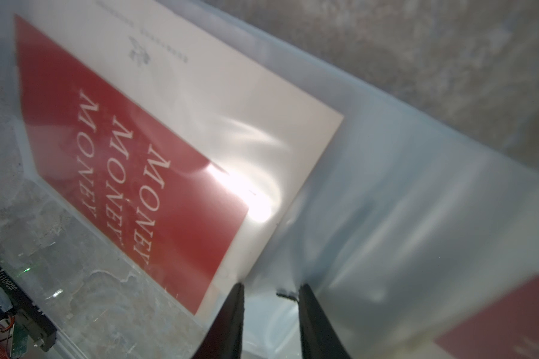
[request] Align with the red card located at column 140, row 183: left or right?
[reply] Left
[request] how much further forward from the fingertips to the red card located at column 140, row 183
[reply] 3.0 cm
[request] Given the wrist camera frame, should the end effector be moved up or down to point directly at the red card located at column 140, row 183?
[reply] Up
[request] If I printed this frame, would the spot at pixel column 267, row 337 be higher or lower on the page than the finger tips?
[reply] Lower
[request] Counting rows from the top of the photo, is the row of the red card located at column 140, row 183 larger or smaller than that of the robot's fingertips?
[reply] Smaller
